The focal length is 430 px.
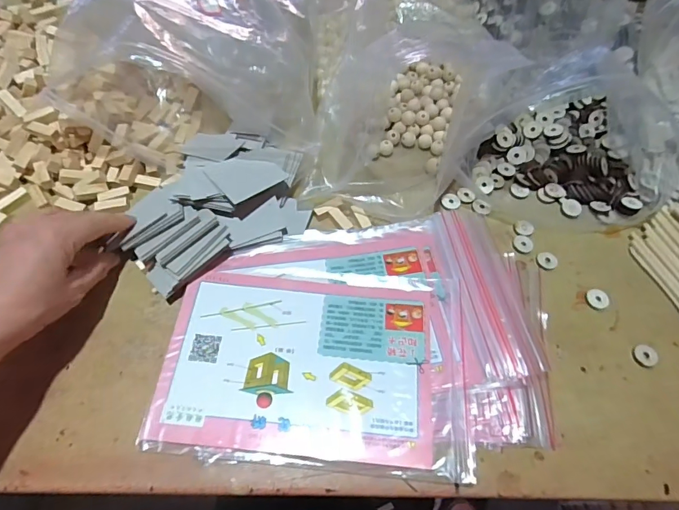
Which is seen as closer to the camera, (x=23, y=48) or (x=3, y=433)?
(x=3, y=433)

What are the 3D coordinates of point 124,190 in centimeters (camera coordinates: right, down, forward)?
(-21.5, -6.5, 43.3)

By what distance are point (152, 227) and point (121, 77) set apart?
195mm

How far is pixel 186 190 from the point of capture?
0.406 metres

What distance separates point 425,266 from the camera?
1.294 feet

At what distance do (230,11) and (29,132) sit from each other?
234 millimetres

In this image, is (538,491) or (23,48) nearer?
(538,491)

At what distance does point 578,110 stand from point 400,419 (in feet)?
1.358

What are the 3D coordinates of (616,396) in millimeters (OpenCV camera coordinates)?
(225, 115, 351)

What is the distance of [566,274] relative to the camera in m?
0.409

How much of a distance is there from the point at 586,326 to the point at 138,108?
0.493 metres

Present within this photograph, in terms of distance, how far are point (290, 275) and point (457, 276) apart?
0.149m

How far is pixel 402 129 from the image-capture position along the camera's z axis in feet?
1.584

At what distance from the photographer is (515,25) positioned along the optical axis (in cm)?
52.1

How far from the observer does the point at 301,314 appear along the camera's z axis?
372 mm

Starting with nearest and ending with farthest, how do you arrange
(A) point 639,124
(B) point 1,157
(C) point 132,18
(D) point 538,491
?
(D) point 538,491 → (C) point 132,18 → (B) point 1,157 → (A) point 639,124

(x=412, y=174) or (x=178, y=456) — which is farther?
(x=412, y=174)

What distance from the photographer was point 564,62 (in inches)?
20.30

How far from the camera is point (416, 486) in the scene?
1.019 feet

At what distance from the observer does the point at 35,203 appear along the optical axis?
42.2 centimetres

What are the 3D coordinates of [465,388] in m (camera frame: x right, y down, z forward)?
(0.098, 0.104, 0.334)

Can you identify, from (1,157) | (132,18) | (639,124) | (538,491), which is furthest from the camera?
(639,124)

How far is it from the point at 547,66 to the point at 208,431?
0.543 metres
